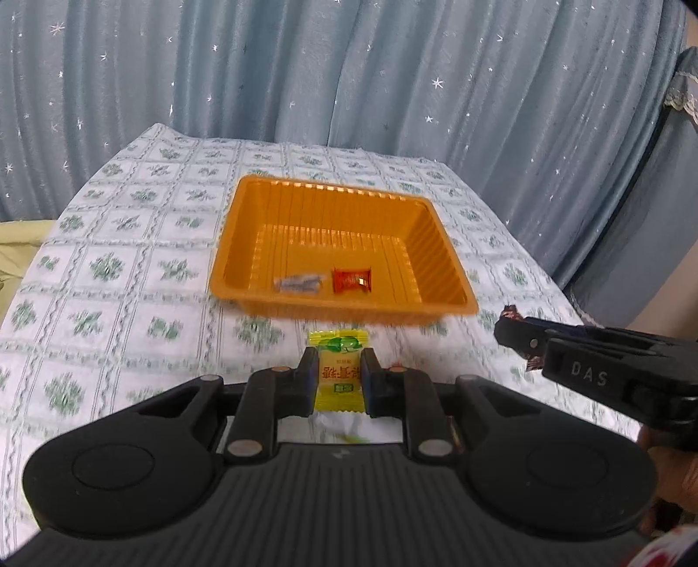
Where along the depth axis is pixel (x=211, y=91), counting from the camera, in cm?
~62.9 cm.
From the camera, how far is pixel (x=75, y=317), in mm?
~269 mm.
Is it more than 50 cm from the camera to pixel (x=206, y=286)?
No.
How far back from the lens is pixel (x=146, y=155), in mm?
~537 mm.
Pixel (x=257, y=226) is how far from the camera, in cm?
~43.5 cm.
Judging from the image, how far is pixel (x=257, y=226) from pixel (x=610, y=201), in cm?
~136.5 cm.
